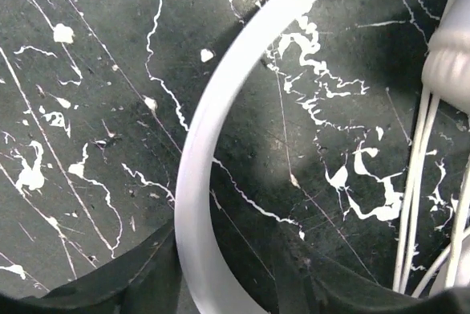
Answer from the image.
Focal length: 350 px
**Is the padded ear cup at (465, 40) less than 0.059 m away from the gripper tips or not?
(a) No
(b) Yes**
(a) No

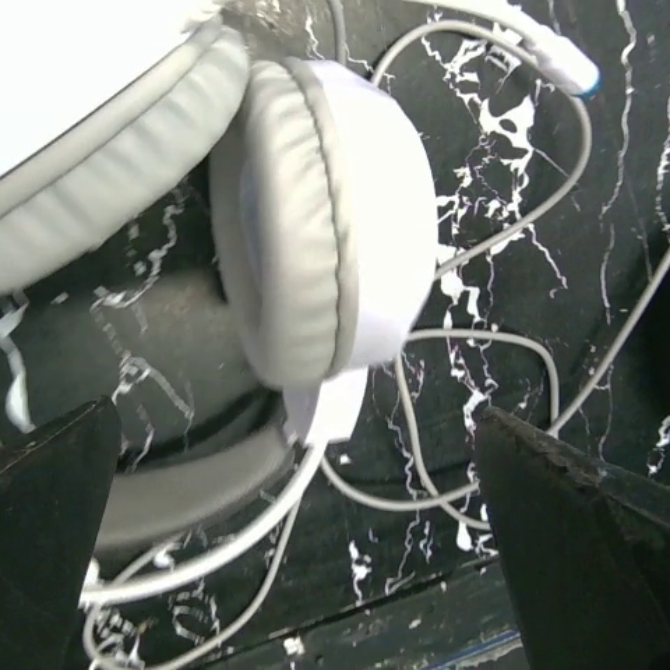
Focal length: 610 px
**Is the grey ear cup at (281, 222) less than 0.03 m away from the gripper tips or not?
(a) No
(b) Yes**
(a) No

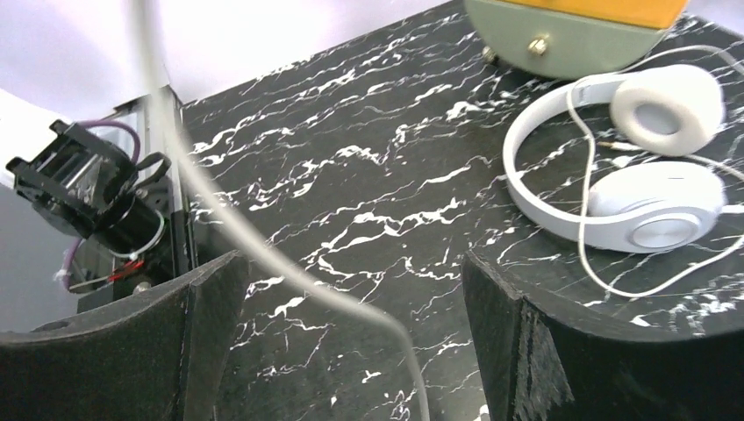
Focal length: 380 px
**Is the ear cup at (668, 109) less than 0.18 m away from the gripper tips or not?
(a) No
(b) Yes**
(a) No

